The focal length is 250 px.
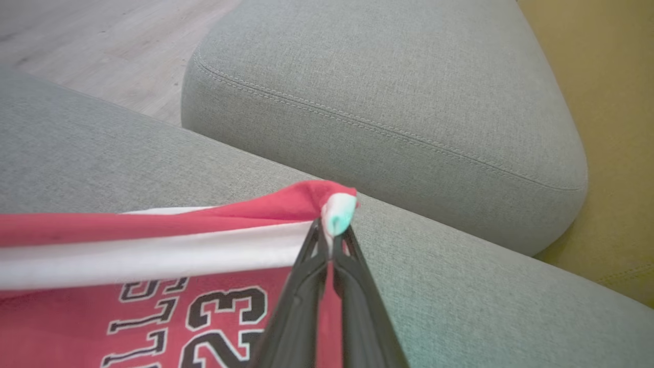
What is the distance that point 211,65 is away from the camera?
0.287m

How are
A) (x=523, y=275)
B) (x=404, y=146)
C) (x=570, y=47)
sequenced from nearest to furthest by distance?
(x=523, y=275), (x=404, y=146), (x=570, y=47)

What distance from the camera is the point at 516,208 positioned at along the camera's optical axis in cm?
30.1

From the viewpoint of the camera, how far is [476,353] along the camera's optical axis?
13.1 centimetres

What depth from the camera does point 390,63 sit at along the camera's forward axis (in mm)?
300

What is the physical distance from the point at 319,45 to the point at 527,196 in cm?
30.8

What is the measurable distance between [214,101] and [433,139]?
25.5 centimetres

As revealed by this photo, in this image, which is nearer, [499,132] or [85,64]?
[499,132]

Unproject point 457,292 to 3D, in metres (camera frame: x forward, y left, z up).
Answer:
(0.156, -0.081, -0.055)

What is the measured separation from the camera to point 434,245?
0.181 metres

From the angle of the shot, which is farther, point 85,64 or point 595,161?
point 85,64

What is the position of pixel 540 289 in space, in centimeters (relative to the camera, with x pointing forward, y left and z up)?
(17.2, -14.9, -5.9)

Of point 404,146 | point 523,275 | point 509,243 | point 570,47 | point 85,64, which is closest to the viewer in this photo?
point 523,275

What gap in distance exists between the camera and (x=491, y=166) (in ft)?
0.931

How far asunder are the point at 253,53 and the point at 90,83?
73.9cm

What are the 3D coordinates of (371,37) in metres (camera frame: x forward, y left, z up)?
(0.317, -0.056, 0.214)

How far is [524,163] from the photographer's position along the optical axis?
28.8cm

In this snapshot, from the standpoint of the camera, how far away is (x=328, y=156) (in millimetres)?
297

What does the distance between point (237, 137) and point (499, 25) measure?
0.513m

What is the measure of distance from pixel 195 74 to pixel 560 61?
68.1 cm

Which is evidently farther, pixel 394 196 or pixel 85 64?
pixel 85 64

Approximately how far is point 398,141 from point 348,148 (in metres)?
0.056

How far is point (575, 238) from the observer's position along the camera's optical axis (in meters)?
0.332
